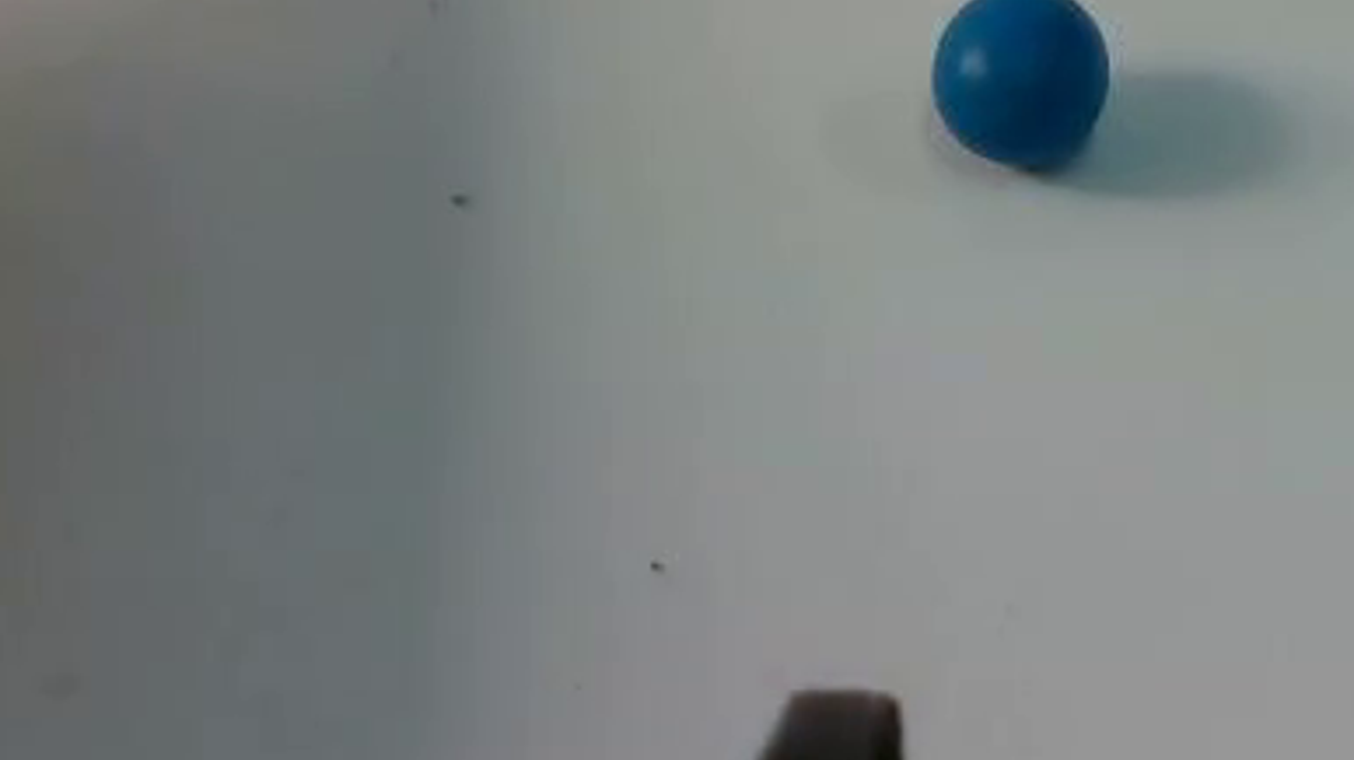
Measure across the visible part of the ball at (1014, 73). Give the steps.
Real size ≈ 4.3 cm
Edges: (937, 51), (1108, 100)
Size in the image = sqrt((1108 - 937)^2 + (100 - 51)^2) = 178 px
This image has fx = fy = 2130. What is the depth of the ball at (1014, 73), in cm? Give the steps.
Distance = focal length * real size / size in the image = 2130 * 4.3 / 178 = 51.5 cm
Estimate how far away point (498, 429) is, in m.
0.483
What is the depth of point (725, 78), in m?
0.553
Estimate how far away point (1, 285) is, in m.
0.514
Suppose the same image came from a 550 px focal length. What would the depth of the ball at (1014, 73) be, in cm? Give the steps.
Distance = focal length * real size / size in the image = 550 * 4.3 / 178 = 13.3 cm
